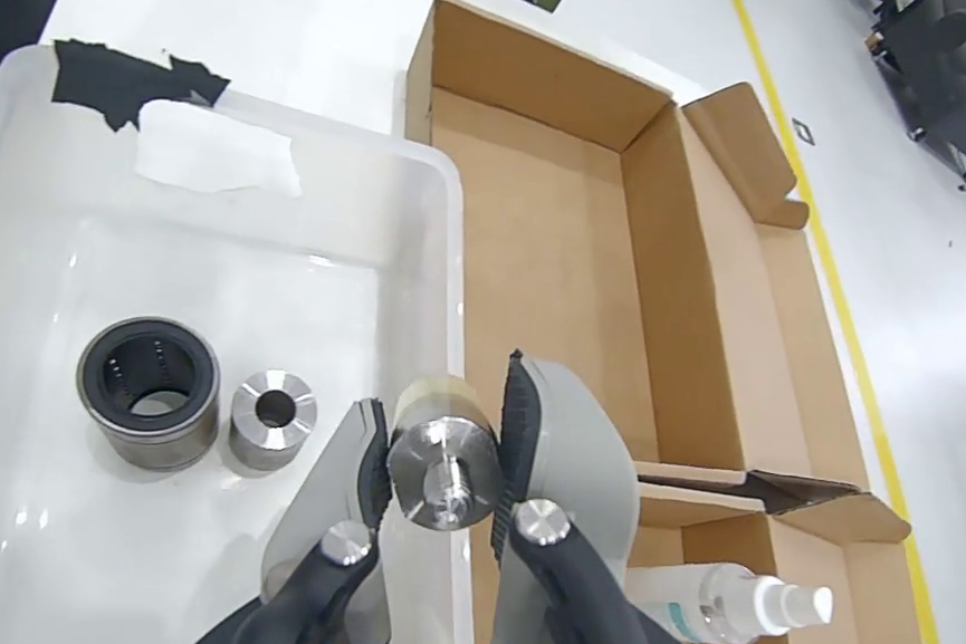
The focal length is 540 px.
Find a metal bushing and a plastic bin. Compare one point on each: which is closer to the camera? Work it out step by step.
Metal bushing: at (271, 413), depth ≈ 25.7 cm
Plastic bin: at (13, 569), depth ≈ 23.1 cm
Depths: 23.1 < 25.7
Closer: plastic bin
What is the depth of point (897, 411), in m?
1.762
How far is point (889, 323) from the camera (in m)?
1.939
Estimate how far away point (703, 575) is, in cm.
26.6
